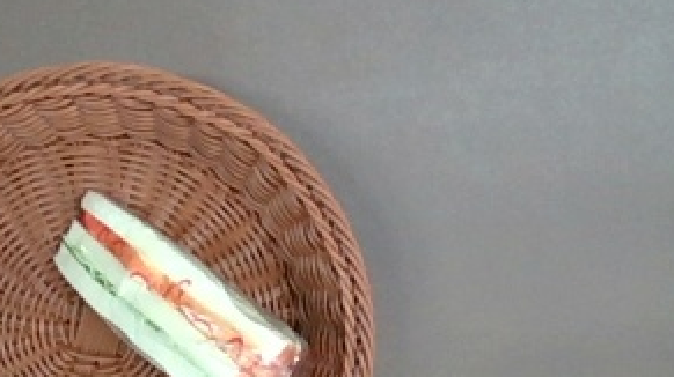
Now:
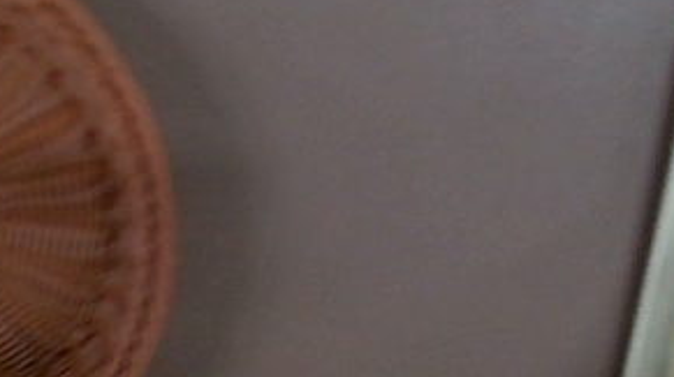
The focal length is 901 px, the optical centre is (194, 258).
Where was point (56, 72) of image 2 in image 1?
[236, 190]
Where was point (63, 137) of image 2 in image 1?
[246, 247]
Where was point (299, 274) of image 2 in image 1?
[451, 348]
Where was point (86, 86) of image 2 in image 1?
[280, 202]
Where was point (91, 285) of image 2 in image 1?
out of view
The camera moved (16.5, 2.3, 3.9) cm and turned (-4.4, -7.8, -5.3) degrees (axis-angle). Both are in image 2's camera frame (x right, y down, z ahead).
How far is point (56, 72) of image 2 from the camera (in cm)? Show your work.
Match in image 1: (236, 190)
Lens distortion: small
With the camera's turn undone = (236, 190) rotated by (4.4, 7.8, 5.3) degrees = (371, 128)
Parallax in x = 371 − 56 = 315 px
Pixels from centre = 371 − 194 = 177 px
Depth = (focal length × move right − pixels from centre × move ahead) / parallax = (901 × 16.5 − 177 × 3.9) / 315 = (14866.5 − 690.3) / 315 = 14176.2 / 315 = 45.0 cm
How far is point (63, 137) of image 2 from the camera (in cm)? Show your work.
Match in image 1: (246, 247)
Lens distortion: small
With the camera's turn undone = (246, 247) rotated by (4.4, 7.8, 5.3) degrees = (375, 188)
Parallax in x = 375 − 63 = 312 px
Pixels from centre = 375 − 194 = 181 px
Depth = (focal length × move right − pixels from centre × move ahead) / parallax = (901 × 16.5 − 181 × 3.9) / 312 = (14866.5 − 705.9) / 312 = 14160.6 / 312 = 45.4 cm
